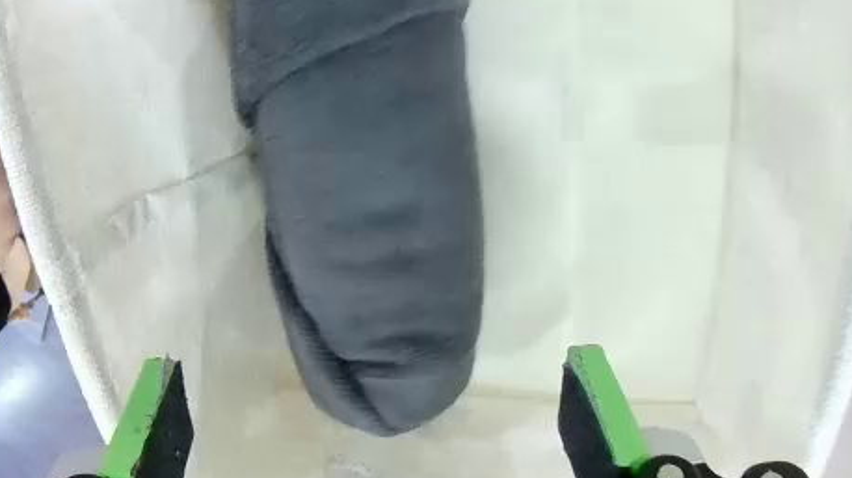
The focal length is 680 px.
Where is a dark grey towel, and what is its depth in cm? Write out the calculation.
Pixel: (359, 190)
Edges: (255, 155), (474, 140)
Apparent size = √((474 - 255)² + (155 - 140)²) = 220 px
Real size ≈ 7.5 cm
Depth = focal length · real size / apparent size = 680 · 7.5 / 220 = 23.2 cm
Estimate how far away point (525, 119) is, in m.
0.262
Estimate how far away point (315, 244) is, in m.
0.226
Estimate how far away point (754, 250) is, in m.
0.225
